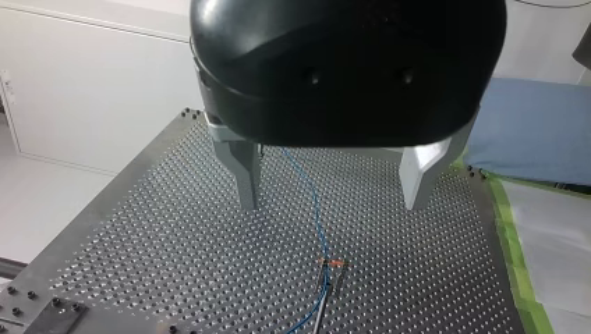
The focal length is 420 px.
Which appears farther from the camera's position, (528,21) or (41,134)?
(41,134)

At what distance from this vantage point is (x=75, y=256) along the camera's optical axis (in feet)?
2.231

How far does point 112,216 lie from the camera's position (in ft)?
2.526

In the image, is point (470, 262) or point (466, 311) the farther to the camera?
point (470, 262)

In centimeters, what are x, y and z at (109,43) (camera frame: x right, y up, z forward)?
(-71.7, 51.3, 159.8)

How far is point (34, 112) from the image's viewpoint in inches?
72.66

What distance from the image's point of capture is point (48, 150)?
195.4 cm

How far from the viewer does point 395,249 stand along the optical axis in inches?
31.65

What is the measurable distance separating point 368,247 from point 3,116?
87.28 inches

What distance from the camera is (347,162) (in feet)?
3.437

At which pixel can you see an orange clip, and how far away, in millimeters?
[332,265], 745 millimeters

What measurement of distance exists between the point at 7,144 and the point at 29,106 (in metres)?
0.376

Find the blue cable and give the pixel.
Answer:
(315, 205)

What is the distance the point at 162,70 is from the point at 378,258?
1210 millimetres

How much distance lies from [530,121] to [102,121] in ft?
5.311

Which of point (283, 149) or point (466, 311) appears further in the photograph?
point (283, 149)

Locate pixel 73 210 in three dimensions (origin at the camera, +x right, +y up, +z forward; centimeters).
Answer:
(-93.8, -12.7, 175.6)

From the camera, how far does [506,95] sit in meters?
1.362

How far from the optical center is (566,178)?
43.81 inches
